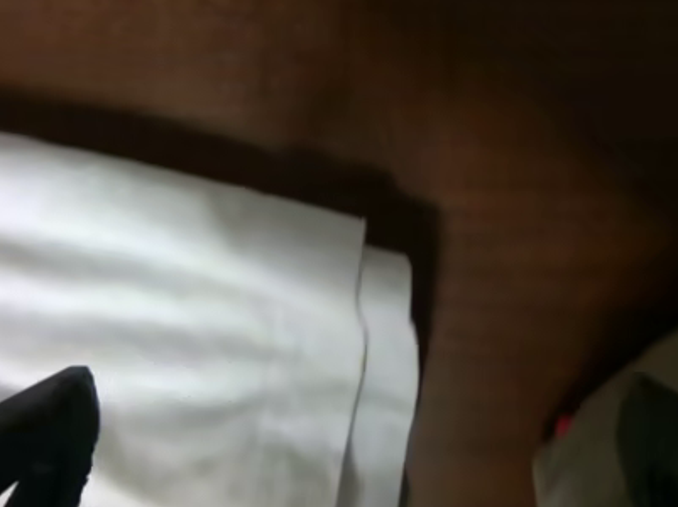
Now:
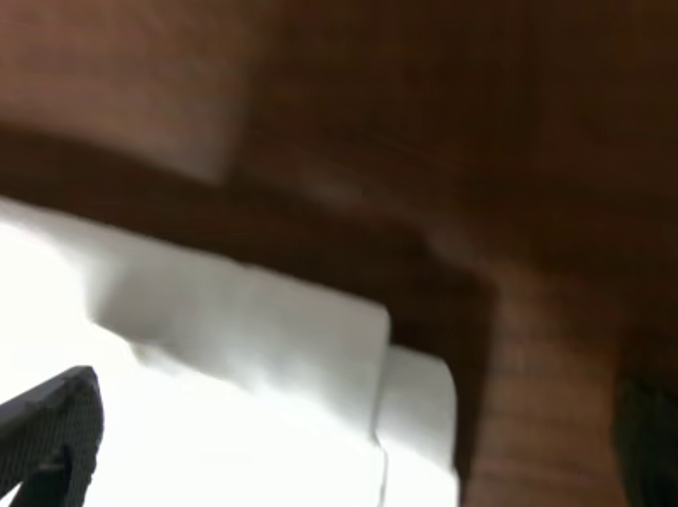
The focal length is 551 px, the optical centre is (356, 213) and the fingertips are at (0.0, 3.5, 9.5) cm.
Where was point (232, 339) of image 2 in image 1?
[256, 245]
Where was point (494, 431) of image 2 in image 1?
[444, 317]
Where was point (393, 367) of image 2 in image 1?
[370, 261]
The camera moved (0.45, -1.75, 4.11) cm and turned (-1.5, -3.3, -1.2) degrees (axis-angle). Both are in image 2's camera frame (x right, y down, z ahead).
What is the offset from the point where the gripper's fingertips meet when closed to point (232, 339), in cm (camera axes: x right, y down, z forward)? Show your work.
In image 1: (256, 245)
Lens distortion: small
Without the rotation = (256, 245) rotated by (1.5, 3.3, 1.2) degrees = (288, 229)
Disparity in y = 229 - 339 = -110 px
Pixels from centre = 229 - 213 = 16 px
Depth = (focal length * move down - pixels from centre * move ahead) / disparity = (551 * (-1.75) - 16 * 4.11) / (-110) = (-964.25 - 65.76) / (-110) = -1030.01 / (-110) = 9.4 cm
Right of the camera = (x - centre x) * depth / focal length = (232 - 356) * 9.4 / 551 = -2.1 cm
Down from the camera = (y - centre y) * depth / focal length = (339 - 213) * 9.4 / 551 = 2.1 cm
Offset = (right, down, depth) - fingertips = (-2.1, 2.1, 9.4) - (0.0, 3.5, 9.5) = (-2.1, -1.4, -0.1) cm
If I closed now, would that point be between the fingertips? maybe
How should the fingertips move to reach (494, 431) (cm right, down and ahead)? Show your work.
In image 1: (444, 317)
Lens distortion: small
Without the rotation = (444, 317) rotated by (1.5, 3.3, 1.2) degrees = (474, 305)
Disparity in y = 305 - 431 = -126 px
Pixels from centre = 305 - 213 = 92 px
Depth = (focal length * move down - pixels from centre * move ahead) / disparity = (551 * (-1.75) - 92 * 4.11) / (-126) = (-964.25 - 378.12) / (-126) = -1342.37 / (-126) = 10.7 cm
Right of the camera = (x - centre x) * depth / focal length = (494 - 356) * 10.7 / 551 = 2.7 cm
Down from the camera = (y - centre y) * depth / focal length = (431 - 213) * 10.7 / 551 = 4.2 cm
Offset = (right, down, depth) - fingertips = (2.7, 4.2, 10.7) - (0.0, 3.5, 9.5) = (2.7, 0.7, 1.2) cm
If I closed now, would that point be between the fingertips? maybe
